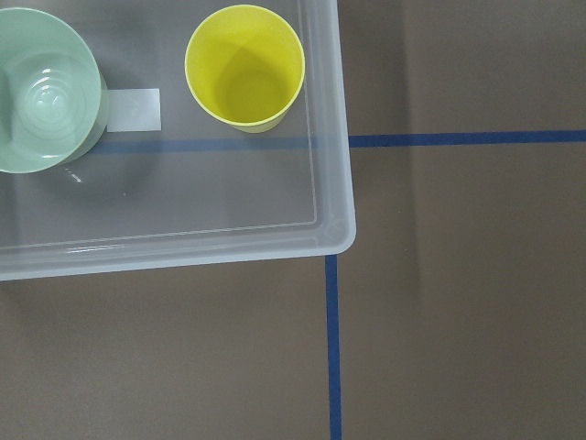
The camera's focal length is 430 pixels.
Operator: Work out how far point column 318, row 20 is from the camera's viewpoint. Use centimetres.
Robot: It's about 31 centimetres away.
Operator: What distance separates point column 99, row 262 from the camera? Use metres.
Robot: About 0.28 metres.
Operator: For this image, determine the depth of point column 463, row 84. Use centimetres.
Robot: The camera is 36 centimetres from point column 463, row 84.
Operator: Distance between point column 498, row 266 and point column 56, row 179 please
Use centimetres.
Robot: Estimated: 38 centimetres.
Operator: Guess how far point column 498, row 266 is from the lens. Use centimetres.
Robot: About 36 centimetres from the camera.
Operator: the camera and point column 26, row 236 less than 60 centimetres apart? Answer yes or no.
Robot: yes
